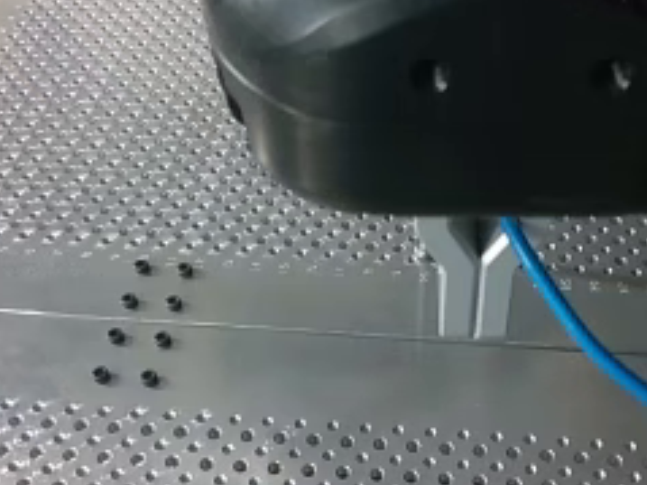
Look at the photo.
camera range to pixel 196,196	642 millimetres
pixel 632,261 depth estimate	570 millimetres
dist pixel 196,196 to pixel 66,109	159 millimetres
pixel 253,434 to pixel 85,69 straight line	408 millimetres
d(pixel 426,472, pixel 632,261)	224 millimetres
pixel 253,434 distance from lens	497 millimetres
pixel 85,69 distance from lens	758 millimetres
